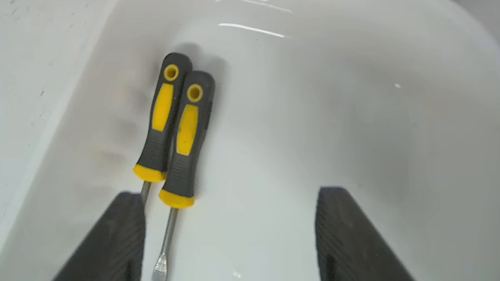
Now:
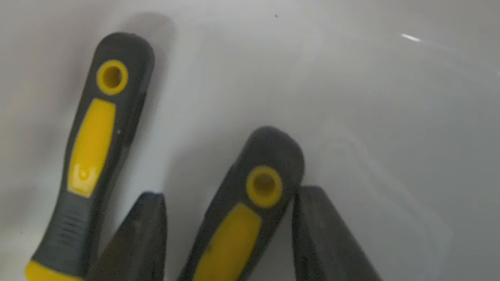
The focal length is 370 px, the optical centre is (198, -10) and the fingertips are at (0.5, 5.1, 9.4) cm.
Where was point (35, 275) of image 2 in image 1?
[138, 170]
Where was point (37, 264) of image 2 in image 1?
[139, 165]
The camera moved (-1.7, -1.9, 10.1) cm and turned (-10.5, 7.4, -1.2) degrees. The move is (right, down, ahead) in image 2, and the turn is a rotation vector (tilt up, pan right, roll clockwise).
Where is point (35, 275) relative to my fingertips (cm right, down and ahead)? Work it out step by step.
In image 1: (138, 170)
Lens distortion: small
Without the rotation = (138, 170) rotated by (10.5, -7.4, 1.2) degrees = (90, 94)
Parallax in y = 94 − 275 = -181 px
Pixels from centre = 94 − (-10) = 104 px
Depth = (focal length × move down − pixels from centre × move ahead) ÷ parallax = (370 × (-1.9) − 104 × 10.1) ÷ (-181) = (-703 − 1050.4) ÷ (-181) = -1753.4 ÷ (-181) = 9.7 cm
Right of the camera ≈ -4.3 cm
Down from the camera ≈ 7.0 cm
From the fingertips = (right, down, depth) − fingertips = (-4.3, 7.0, 9.7) − (0.5, 5.1, 9.4) = (-4.8, 1.9, 0.3) cm
Would closing now pinch that exact spot? no
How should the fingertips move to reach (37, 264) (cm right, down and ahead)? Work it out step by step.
In image 1: (139, 165)
Lens distortion: small
Without the rotation = (139, 165) rotated by (10.5, -7.4, 1.2) degrees = (91, 90)
Parallax in y = 90 − 264 = -174 px
Pixels from centre = 90 − (-10) = 100 px
Depth = (focal length × move down − pixels from centre × move ahead) ÷ parallax = (370 × (-1.9) − 100 × 10.1) ÷ (-174) = (-703 − 1010) ÷ (-174) = -1713 ÷ (-174) = 9.8 cm
Right of the camera ≈ -4.4 cm
Down from the camera ≈ 6.8 cm
From the fingertips = (right, down, depth) − fingertips = (-4.4, 6.8, 9.8) − (0.5, 5.1, 9.4) = (-4.9, 1.7, 0.4) cm
Would closing now pinch that exact spot? maybe
